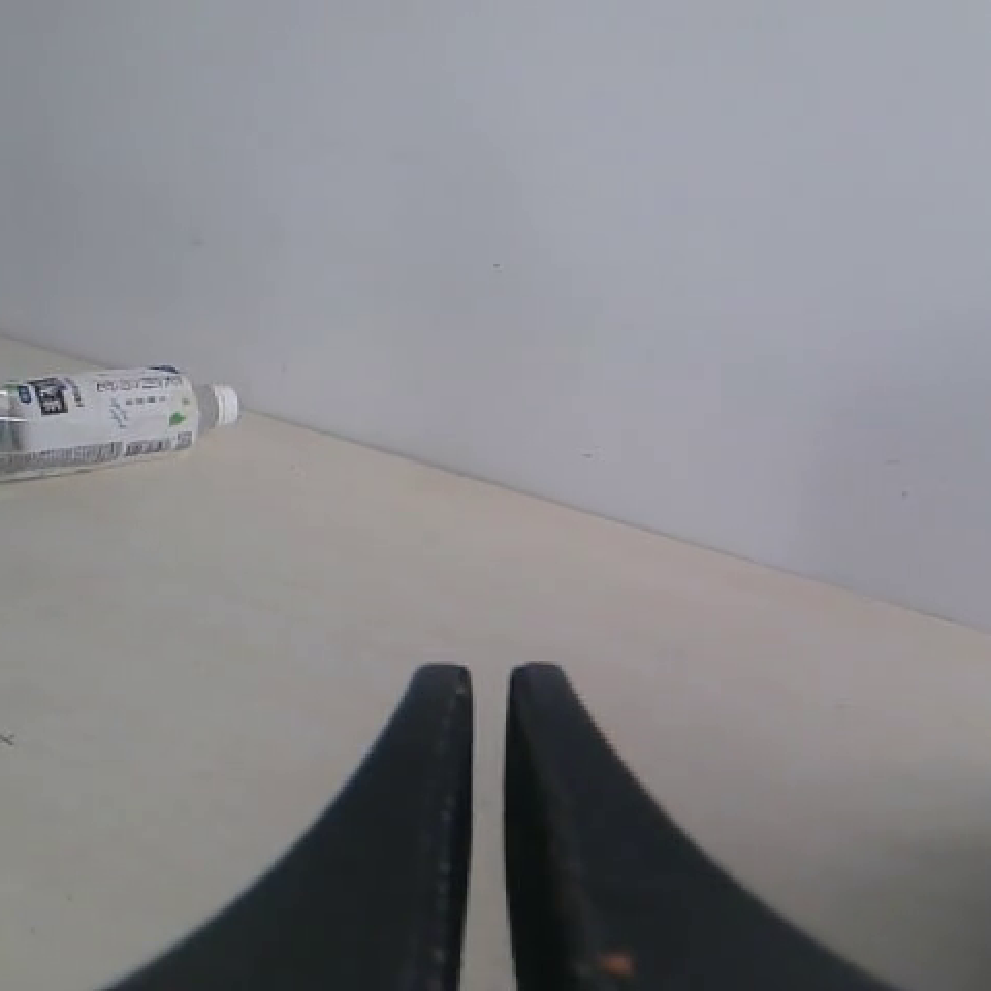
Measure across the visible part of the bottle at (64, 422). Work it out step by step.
Physical size ~ 6.3 cm
Edges: (57, 376), (73, 472)
Apparent size = sqrt((73 - 57)**2 + (472 - 376)**2) = 97 px
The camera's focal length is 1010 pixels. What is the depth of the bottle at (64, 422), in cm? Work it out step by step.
Distance = focal length * physical size / apparent size = 1010 * 6.3 / 97 = 65.6 cm
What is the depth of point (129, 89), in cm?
70.7
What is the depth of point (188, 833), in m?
0.431
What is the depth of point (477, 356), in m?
0.716
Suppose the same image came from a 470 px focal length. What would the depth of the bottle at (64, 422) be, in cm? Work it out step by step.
Distance = focal length * physical size / apparent size = 470 * 6.3 / 97 = 30.5 cm
